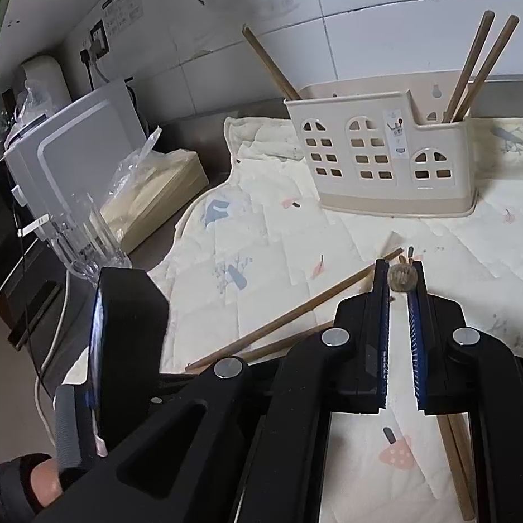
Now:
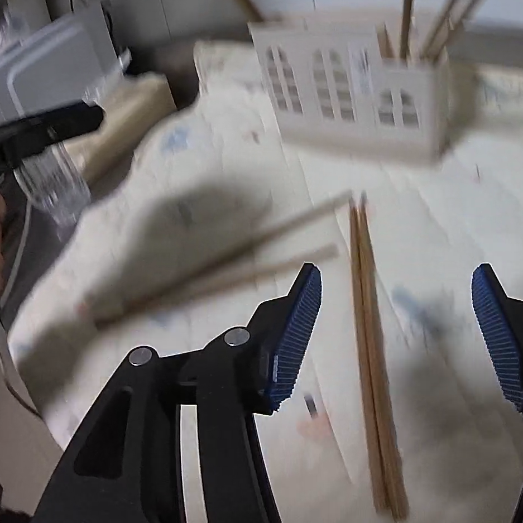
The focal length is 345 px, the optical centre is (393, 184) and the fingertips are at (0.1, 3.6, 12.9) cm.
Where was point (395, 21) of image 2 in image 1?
[419, 85]
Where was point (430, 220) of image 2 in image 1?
[472, 260]
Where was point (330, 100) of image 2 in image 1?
[368, 164]
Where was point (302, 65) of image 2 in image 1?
[339, 133]
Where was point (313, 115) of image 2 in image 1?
[352, 179]
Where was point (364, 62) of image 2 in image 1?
[398, 126]
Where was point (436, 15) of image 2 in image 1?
[460, 76]
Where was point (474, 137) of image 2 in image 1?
[500, 182]
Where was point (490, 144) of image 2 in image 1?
[516, 186]
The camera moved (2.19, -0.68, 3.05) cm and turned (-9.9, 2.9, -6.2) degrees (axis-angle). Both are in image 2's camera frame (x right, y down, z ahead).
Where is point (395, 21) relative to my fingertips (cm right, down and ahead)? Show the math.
Match in image 1: (419, 85)
Lens distortion: noticeable, but triangulation still works here
Without the rotation = (419, 85) rotated by (9.9, -2.9, 6.2) degrees = (417, 20)
Shift in x = 417 − 395 = 22 px
Pixels from centre = 417 − 393 = 24 px
Depth = (focal length × move right − pixels from centre × move ahead) / shift = (345 × 2.19 − 24 × 3.05) / 22 = (755.55 − 73.2) / 22 = 682.35 / 22 = 31.0 cm
Right of the camera ≈ 0.2 cm
Down from the camera ≈ -15.9 cm
Offset = (right, down, depth) − fingertips = (0.2, -15.9, 31.0) − (0.1, 3.6, 12.9) = (0.1, -19.5, 18.1) cm
Between the fingers? no
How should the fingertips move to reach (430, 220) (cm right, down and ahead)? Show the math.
Match in image 1: (472, 260)
Lens distortion: too large to triangulate
Estimated depth ≈ 28.3 cm
Right of the camera = (x − centre x) × depth / focal length = (430 − 393) × 28.3 / 345 = 3.0 cm
Down from the camera = (y − centre y) × depth / focal length = (220 − 184) × 28.3 / 345 = 3.0 cm
Offset = (right, down, depth) − fingertips = (3.0, 3.0, 28.3) − (0.1, 3.6, 12.9) = (2.9, -0.6, 15.4) cm
Between the fingers? no
